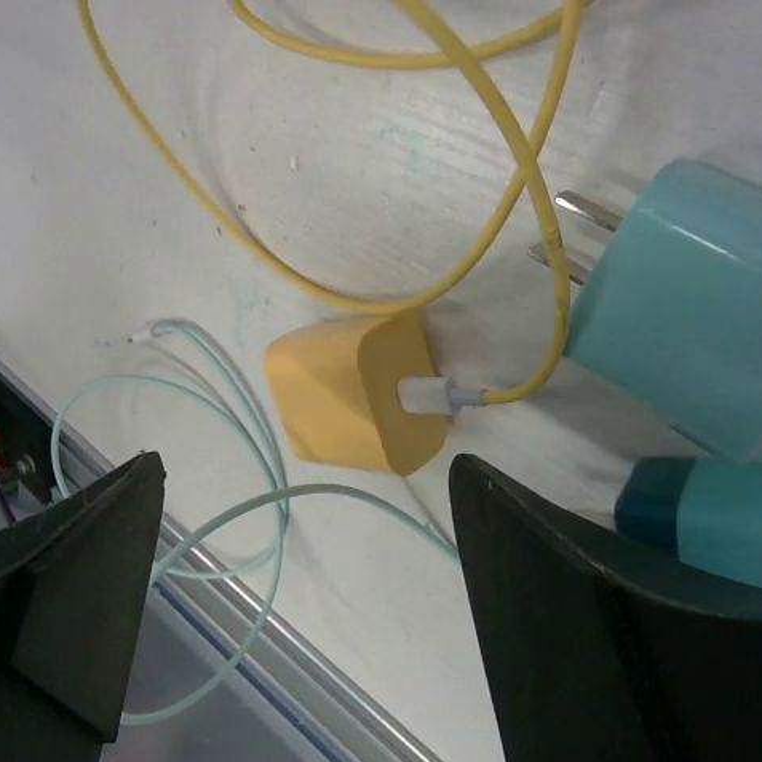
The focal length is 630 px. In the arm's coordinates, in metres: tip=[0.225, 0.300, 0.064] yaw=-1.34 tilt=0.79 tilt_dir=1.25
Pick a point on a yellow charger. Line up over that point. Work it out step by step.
Yellow charger: pixel (355, 392)
Spot straight below the gripper: (366, 428)
Gap right in the picture ≈ -0.004 m
Gap up in the picture ≈ 0.009 m
Picture right, in the arm's axes = (cos(yaw), sin(yaw)) = (cos(-1.34), sin(-1.34)) = (0.229, -0.973)
Picture up, in the arm's axes = (-sin(yaw), cos(yaw)) = (0.973, 0.229)
Move = gap right × picture right + gap up × picture up = -0.004 × (0.229, -0.973) + 0.009 × (0.973, 0.229) = (0.008, 0.006) m
New position = tip + move = (0.225, 0.300) + (0.008, 0.006) = (0.233, 0.306) m
Length of the move = √(0.008² + 0.006²) = 0.010 m
Lined up before moving (within 0.02 m)? 0.010 < 0.02, so yes
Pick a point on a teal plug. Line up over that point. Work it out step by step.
Teal plug: pixel (698, 302)
Spot straight below the gripper: (366, 428)
Gap right in the picture ≈ 0.065 m
Gap up in the picture ≈ 0.049 m
Picture right, in the arm's axes = (cos(yaw), sin(yaw)) = (cos(-1.34), sin(-1.34)) = (0.229, -0.973)
Picture up, in the arm's axes = (-sin(yaw), cos(yaw)) = (0.973, 0.229)
Move = gap right × picture right + gap up × picture up = 0.065 × (0.229, -0.973) + 0.049 × (0.973, 0.229) = (0.063, -0.052) m
New position = tip + move = (0.225, 0.300) + (0.063, -0.052) = (0.288, 0.248) m
Length of the move = √(0.063² + (-0.052)²) = 0.082 m
Lined up before moving (within 0.02 m)? 0.082 ≥ 0.02, so no
